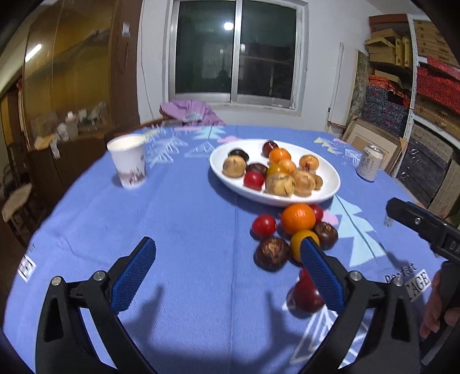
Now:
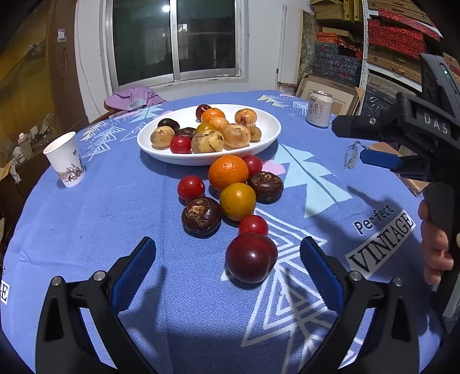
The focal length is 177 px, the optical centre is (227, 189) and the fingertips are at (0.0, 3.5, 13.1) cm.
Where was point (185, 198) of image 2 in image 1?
[260, 235]
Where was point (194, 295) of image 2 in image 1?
[259, 319]
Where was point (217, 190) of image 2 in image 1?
[288, 233]
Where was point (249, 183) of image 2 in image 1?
[314, 231]
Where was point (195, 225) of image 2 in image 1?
[269, 261]
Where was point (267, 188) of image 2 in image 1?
[326, 237]
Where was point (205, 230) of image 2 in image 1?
[276, 267]
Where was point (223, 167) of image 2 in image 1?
[297, 214]
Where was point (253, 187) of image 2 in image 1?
[317, 235]
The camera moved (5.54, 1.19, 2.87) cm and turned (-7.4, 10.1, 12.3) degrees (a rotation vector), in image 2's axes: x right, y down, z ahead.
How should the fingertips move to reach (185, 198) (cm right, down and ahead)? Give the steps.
Same point in image 1: (260, 235)
Lens distortion: small
Corrected for the turn = (260, 235) rotated by (7.4, -10.1, -12.3) degrees = (234, 206)
Disparity in x = 234 − 185 = 49 px
Pixels from centre = 234 − 227 = 7 px
Depth = (focal length × move right − pixels from centre × move ahead) / disparity = (177 × 5.54 − 7 × 2.87) / 49 = (980.58 − 20.09) / 49 = 960.49 / 49 = 19.6 cm
Right of the camera = (x − centre x) × depth / focal length = (185 − 227) × 19.6 / 177 = -4.7 cm
Down from the camera = (y − centre y) × depth / focal length = (198 − 189) × 19.6 / 177 = 1.0 cm
From the fingertips = (right, down, depth) − fingertips = (-4.7, 1.0, 19.6) − (0.0, 3.5, 13.1) = (-4.7, -2.5, 6.5) cm
Between the fingers? no
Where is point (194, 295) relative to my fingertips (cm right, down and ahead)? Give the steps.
Same point in image 1: (259, 319)
Lens distortion: too large to triangulate
Depth ≈ 12.3 cm
Right of the camera ≈ -2.6 cm
Down from the camera ≈ 8.5 cm
From the fingertips = (right, down, depth) − fingertips = (-2.6, 8.5, 12.3) − (0.0, 3.5, 13.1) = (-2.6, 5.0, -0.8) cm
Between the fingers? no
